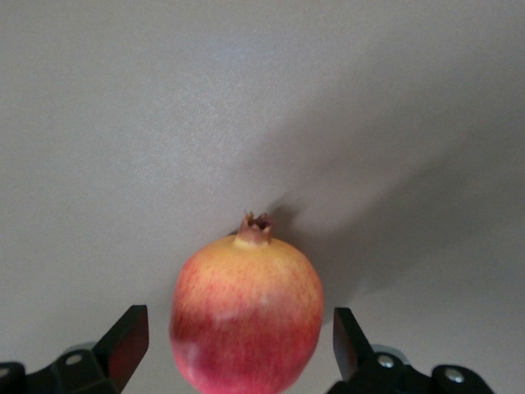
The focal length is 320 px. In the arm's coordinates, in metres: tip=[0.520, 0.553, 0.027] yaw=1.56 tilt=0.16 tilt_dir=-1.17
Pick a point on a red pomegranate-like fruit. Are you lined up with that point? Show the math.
Red pomegranate-like fruit: pixel (246, 320)
Going straight down, the gripper lands at: (243, 313)
Offset right in the image ≈ 0.009 m
Offset up in the image ≈ 0.018 m, after correcting for the viewing angle (in raw pixels, the point is below the landing spot)
Image right, in the arm's axes = (cos(yaw), sin(yaw)) = (cos(1.56), sin(1.56)) = (0.011, 1.000)
Image up, in the arm's axes = (-sin(yaw), cos(yaw)) = (-1.000, 0.011)
Move = offset right · image right + offset up · image up = 0.009 · (0.011, 1.000) + 0.018 · (-1.000, 0.011) = (-0.018, 0.009) m
New position = tip + move = (0.520, 0.553) + (-0.018, 0.009) = (0.502, 0.562) m
Length of the move = √((-0.018)² + 0.009²) = 0.02012 m
Lined up (within 0.02 m)? 0.02012 ≥ 0.02, so no
